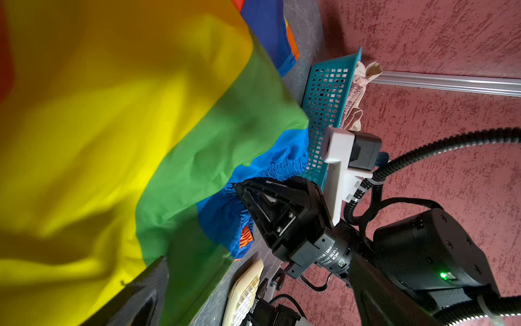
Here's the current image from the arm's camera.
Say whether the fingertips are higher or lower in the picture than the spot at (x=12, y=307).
Higher
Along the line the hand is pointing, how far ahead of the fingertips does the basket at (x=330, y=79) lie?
40.4cm
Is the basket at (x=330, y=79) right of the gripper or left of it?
Right
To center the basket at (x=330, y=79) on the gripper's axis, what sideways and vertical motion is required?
17.5cm right; 5.6cm up
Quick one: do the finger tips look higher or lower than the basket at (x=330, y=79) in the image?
Lower
